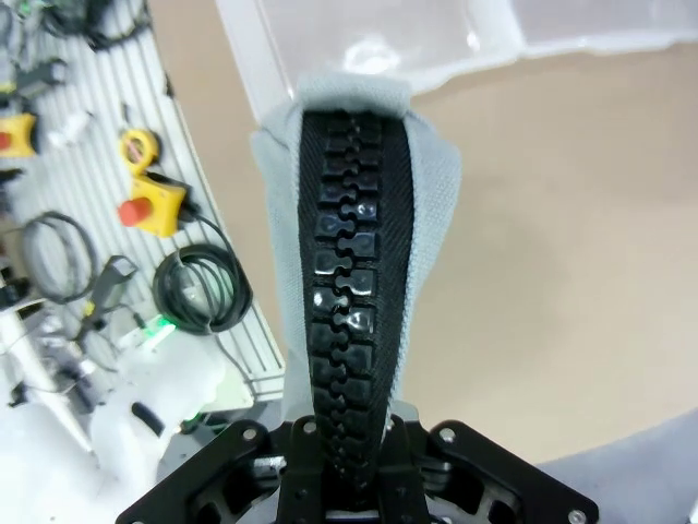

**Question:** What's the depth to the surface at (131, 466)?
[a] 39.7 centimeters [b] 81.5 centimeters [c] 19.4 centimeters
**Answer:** [a] 39.7 centimeters

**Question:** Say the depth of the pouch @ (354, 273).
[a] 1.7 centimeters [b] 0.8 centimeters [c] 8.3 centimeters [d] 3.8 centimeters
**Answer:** [c] 8.3 centimeters

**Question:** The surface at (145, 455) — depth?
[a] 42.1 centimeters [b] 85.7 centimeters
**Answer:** [a] 42.1 centimeters

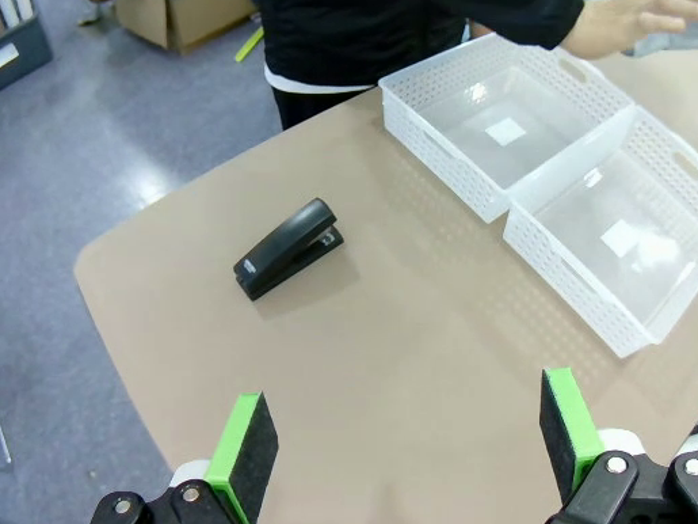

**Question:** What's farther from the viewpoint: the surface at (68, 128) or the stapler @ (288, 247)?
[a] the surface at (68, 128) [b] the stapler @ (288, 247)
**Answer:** [a] the surface at (68, 128)

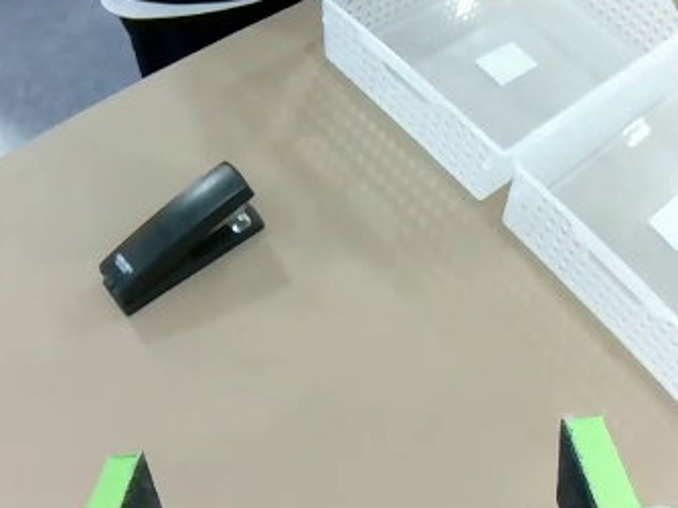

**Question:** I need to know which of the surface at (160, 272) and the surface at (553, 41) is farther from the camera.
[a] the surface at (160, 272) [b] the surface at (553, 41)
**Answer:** [b] the surface at (553, 41)

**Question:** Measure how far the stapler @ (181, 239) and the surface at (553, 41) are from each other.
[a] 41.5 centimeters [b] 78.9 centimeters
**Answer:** [a] 41.5 centimeters

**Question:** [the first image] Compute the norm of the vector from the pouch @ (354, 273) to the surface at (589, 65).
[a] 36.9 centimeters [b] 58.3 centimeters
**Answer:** [a] 36.9 centimeters

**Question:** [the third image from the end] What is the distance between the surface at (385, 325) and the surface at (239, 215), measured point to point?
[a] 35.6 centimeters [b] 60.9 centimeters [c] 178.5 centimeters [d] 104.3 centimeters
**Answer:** [a] 35.6 centimeters

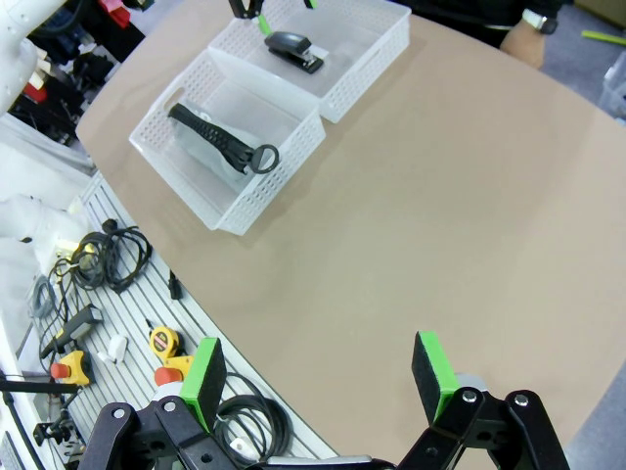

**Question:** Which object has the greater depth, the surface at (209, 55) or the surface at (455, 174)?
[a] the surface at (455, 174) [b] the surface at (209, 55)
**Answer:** [b] the surface at (209, 55)

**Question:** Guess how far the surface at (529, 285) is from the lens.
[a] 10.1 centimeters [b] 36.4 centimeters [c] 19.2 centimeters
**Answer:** [b] 36.4 centimeters

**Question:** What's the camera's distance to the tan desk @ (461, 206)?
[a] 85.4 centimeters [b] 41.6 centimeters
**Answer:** [b] 41.6 centimeters

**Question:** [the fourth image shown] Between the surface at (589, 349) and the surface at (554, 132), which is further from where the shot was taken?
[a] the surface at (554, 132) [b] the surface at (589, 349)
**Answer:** [a] the surface at (554, 132)

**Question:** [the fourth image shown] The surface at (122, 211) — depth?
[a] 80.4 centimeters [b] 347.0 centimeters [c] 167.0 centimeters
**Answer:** [a] 80.4 centimeters

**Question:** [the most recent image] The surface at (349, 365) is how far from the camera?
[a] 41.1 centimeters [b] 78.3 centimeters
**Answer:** [a] 41.1 centimeters

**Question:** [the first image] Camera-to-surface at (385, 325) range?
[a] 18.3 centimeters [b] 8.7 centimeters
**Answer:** [b] 8.7 centimeters

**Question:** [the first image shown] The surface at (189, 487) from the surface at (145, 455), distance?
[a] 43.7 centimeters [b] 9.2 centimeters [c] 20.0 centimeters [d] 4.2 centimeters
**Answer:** [a] 43.7 centimeters

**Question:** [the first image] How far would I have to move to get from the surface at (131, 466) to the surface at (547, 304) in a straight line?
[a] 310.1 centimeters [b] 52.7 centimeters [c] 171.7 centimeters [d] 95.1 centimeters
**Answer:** [b] 52.7 centimeters

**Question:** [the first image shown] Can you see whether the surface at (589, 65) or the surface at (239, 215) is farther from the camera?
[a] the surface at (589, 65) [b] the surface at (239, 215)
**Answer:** [b] the surface at (239, 215)

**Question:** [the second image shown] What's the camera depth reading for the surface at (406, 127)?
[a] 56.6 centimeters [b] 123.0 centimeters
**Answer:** [a] 56.6 centimeters

